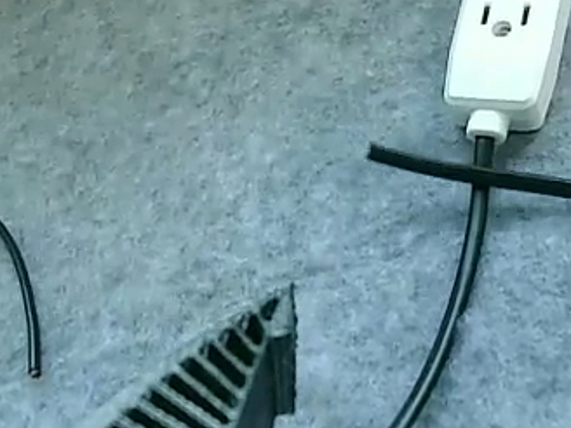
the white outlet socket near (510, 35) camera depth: 22.3 centimeters.
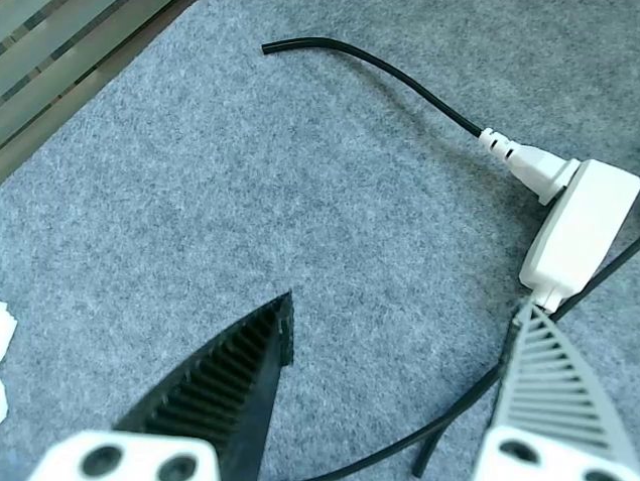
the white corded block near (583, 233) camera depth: 15.6 centimeters.
